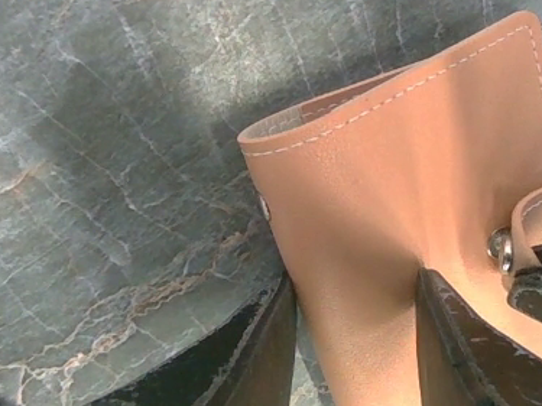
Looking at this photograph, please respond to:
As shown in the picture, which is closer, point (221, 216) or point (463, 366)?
point (463, 366)

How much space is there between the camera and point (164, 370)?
0.092 metres

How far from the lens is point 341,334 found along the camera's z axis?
0.143m

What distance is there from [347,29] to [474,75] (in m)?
0.030

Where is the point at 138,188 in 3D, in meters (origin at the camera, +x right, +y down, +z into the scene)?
(-0.027, -0.003, 0.137)

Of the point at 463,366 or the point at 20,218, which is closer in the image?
the point at 463,366

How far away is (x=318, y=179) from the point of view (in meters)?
0.127

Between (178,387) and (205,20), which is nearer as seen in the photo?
(178,387)

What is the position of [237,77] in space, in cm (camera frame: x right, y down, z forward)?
(-0.7, -2.7, 13.6)

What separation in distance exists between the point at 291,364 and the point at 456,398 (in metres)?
0.060

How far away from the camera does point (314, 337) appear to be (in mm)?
147

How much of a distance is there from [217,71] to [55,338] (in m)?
0.067

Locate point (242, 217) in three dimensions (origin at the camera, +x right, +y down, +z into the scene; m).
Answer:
(-0.006, 0.003, 0.145)

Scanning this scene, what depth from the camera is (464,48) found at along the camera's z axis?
131 millimetres

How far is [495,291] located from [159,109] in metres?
0.093

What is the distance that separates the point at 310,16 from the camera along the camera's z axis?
5.39 inches

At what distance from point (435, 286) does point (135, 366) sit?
71 mm

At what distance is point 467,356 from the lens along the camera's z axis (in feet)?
0.293

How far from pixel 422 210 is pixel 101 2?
0.257 feet

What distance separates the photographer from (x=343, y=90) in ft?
0.451

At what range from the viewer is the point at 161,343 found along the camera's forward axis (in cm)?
14.8
